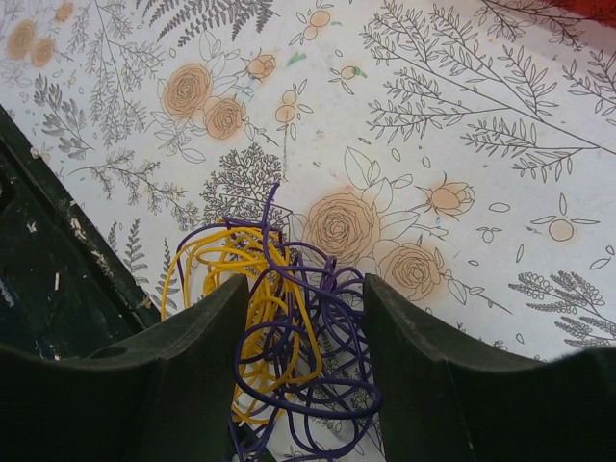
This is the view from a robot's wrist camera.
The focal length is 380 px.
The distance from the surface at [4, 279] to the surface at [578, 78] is 0.392 metres.
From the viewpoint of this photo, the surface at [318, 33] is 0.221 metres away.
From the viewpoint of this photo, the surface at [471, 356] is 0.071 metres away.
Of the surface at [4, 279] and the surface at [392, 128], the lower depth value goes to the surface at [392, 128].
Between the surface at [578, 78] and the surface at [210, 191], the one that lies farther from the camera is the surface at [210, 191].
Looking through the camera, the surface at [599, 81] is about 0.162 metres away.
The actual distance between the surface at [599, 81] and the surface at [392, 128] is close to 0.090 metres.
